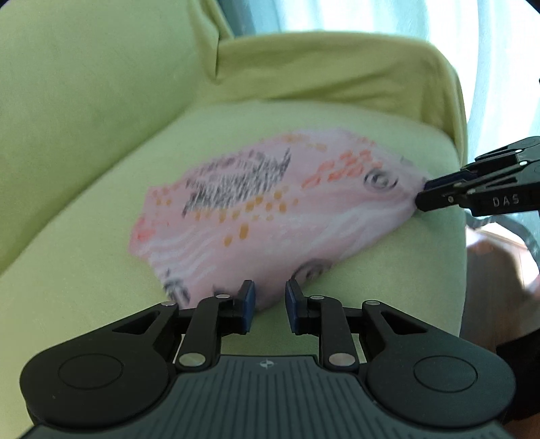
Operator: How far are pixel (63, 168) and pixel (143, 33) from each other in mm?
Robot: 304
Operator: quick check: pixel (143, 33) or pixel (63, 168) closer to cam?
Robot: pixel (63, 168)
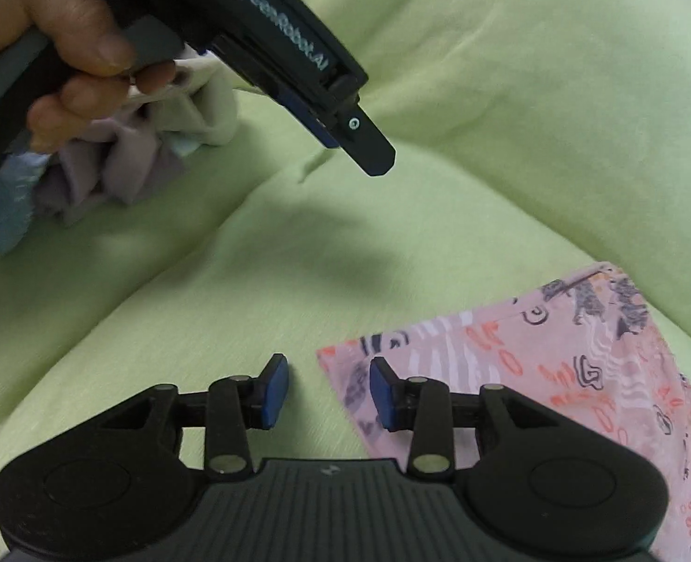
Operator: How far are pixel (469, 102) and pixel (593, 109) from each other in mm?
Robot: 136
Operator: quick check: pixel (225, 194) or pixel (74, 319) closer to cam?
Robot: pixel (74, 319)
